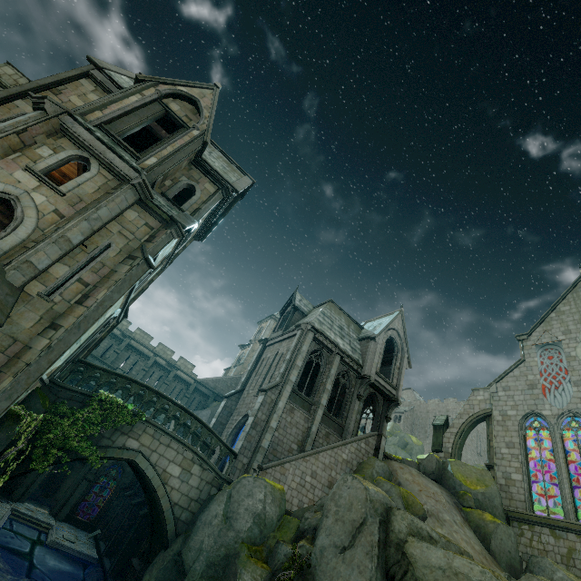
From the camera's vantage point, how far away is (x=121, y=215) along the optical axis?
489 inches

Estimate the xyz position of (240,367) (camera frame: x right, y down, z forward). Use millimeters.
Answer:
(-7718, 11751, 44500)

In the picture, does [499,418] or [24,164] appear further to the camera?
[499,418]

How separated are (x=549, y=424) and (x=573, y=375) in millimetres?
4203

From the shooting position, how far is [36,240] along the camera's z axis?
9938mm

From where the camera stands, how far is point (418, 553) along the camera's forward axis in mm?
9219

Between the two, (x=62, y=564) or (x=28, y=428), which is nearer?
(x=28, y=428)

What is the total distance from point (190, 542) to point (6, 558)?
10518 millimetres

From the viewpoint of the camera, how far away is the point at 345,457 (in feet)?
63.2

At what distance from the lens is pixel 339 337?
2678 centimetres

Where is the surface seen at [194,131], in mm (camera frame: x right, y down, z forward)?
(-5195, -8642, 15758)

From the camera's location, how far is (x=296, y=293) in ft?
104

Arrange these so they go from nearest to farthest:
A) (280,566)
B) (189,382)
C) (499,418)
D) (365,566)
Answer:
(365,566), (280,566), (499,418), (189,382)

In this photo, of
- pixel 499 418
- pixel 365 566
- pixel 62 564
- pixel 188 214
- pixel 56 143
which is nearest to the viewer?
pixel 365 566

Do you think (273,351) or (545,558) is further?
(273,351)

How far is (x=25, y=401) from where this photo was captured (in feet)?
34.4

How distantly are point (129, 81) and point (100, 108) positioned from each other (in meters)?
6.37

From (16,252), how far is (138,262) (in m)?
3.55

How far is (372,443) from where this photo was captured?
20969mm

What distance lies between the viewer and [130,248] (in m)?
12.2

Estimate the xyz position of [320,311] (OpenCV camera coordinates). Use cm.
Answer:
(281, 203, 2769)

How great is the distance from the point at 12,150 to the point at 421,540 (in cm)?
1955

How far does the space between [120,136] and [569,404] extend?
32.7 m
